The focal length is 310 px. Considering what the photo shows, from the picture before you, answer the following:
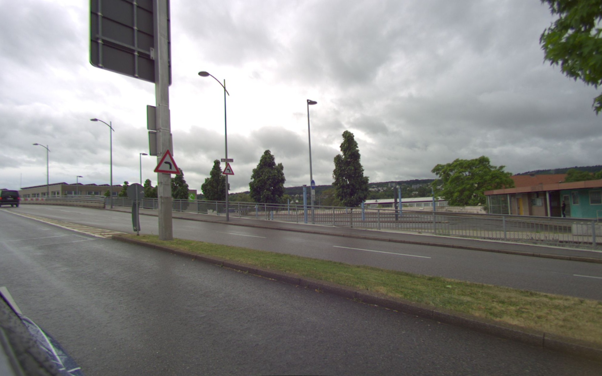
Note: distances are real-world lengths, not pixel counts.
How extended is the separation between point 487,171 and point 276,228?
42.9 m

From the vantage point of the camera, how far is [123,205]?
3355cm

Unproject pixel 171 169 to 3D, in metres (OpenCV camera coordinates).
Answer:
(-3.81, -0.51, 9.52)

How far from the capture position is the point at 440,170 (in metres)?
54.1

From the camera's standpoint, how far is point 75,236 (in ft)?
36.6

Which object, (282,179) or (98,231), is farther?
(282,179)

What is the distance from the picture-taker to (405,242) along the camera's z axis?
12.0 meters

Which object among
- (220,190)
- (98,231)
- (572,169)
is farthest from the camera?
(572,169)

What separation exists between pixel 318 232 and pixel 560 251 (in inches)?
339

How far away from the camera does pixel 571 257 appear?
9341mm

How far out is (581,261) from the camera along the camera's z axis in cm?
912

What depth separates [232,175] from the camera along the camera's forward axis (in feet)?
62.9

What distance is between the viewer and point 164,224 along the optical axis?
17926 mm

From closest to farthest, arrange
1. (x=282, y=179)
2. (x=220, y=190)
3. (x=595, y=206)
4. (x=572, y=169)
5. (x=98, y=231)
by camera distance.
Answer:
(x=98, y=231)
(x=282, y=179)
(x=220, y=190)
(x=595, y=206)
(x=572, y=169)

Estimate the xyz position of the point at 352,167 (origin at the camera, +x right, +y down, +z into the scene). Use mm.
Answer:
(2920, -976, 16281)

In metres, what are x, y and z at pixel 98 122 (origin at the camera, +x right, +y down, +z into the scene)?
(-19.49, -6.24, 30.89)

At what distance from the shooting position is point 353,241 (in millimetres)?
12027

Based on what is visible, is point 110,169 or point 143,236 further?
point 110,169

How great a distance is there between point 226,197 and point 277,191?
5.83 meters

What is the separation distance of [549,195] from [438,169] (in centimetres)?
2672

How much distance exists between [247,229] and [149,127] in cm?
780

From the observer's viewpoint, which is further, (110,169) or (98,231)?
(110,169)

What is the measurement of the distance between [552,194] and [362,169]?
2665cm
